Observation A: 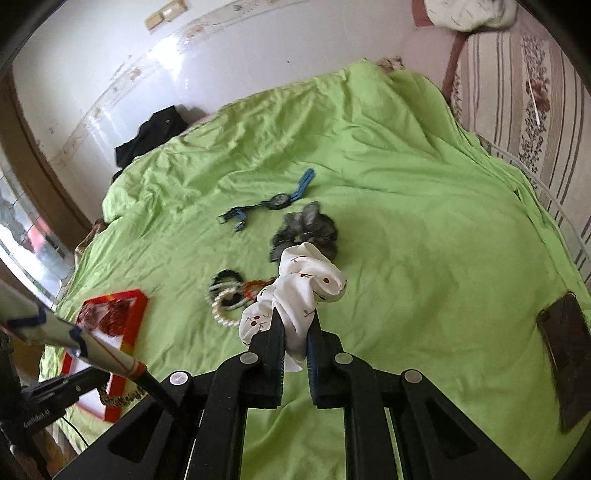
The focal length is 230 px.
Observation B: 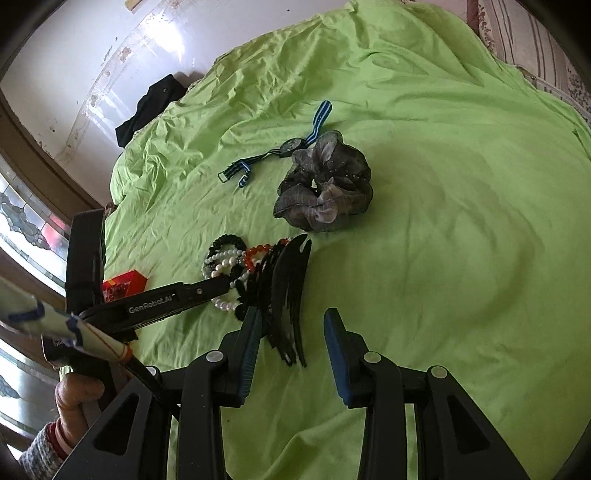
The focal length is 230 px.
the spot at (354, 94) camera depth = 28 centimeters
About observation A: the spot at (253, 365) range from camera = 8 centimeters
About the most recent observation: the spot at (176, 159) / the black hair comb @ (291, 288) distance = 48 centimeters
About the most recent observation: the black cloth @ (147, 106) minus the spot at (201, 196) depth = 14 centimeters
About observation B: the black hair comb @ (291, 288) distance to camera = 18 centimeters
